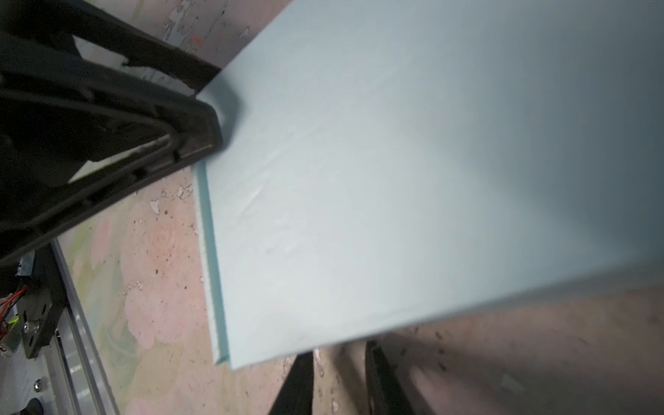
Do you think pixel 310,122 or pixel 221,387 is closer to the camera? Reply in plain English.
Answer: Pixel 310,122 is nearer the lens.
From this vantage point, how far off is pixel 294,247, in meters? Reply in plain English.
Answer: I'd say 0.072 metres.
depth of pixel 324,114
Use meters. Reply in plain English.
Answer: About 0.076 metres.
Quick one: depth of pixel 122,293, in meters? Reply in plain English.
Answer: Looks like 0.194 metres.
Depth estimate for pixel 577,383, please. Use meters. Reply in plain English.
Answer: 0.068 metres from the camera.
